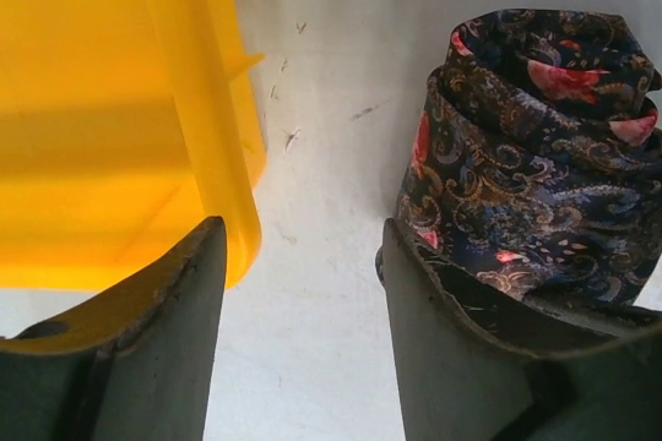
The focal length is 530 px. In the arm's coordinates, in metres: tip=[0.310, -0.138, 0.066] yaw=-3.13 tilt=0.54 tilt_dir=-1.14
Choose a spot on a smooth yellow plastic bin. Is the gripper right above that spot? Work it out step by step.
Smooth yellow plastic bin: pixel (27, 134)
Going straight down, the gripper lands at: (344, 155)
Offset right in the picture ≈ -0.143 m
Offset up in the picture ≈ -0.002 m
Picture right, in the arm's axes = (cos(yaw), sin(yaw)) = (cos(-3.13), sin(-3.13)) = (-1.000, -0.012)
Picture up, in the arm's axes = (-sin(yaw), cos(yaw)) = (0.012, -1.000)
Move = offset right × picture right + offset up × picture up = -0.143 × (-1.000, -0.012) + (-0.002) × (0.012, -1.000) = (0.143, 0.004) m
New position = tip + move = (0.310, -0.138) + (0.143, 0.004) = (0.453, -0.134) m
Length of the move = √(0.143² + 0.004²) = 0.143 m
Lined up (within 0.02 m)? 0.143 ≥ 0.02, so no
